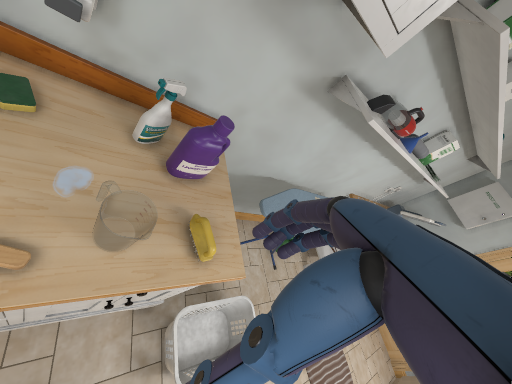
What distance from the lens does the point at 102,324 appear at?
117.8 centimetres

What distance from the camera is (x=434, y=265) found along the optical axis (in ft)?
0.21

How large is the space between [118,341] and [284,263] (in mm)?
1581

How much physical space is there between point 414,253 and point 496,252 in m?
3.41

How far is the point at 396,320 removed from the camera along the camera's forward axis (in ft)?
0.20

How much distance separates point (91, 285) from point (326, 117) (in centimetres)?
117.4

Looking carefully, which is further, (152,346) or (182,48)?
(152,346)

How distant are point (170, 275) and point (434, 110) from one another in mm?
1644

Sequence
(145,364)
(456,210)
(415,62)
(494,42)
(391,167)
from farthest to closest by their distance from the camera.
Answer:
(456,210), (391,167), (145,364), (415,62), (494,42)

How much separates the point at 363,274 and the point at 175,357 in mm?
1379

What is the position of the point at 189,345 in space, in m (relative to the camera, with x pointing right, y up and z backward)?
(-0.429, -0.990, -1.401)

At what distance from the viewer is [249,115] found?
1035 mm

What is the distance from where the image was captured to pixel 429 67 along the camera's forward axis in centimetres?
100.1

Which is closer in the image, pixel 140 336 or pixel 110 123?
pixel 110 123

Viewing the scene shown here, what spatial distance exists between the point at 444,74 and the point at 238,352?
4.862 ft

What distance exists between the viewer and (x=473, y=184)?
2537 millimetres

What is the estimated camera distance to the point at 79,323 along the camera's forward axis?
1.12 meters

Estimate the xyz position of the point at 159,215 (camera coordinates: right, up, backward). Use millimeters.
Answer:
(-310, -75, -698)

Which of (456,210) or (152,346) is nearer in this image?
(152,346)

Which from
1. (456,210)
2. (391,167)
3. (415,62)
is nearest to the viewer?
(415,62)

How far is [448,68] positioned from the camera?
1030 mm

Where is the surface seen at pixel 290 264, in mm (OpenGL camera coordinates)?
(384, -806, -2416)

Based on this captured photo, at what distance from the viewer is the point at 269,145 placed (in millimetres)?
1270
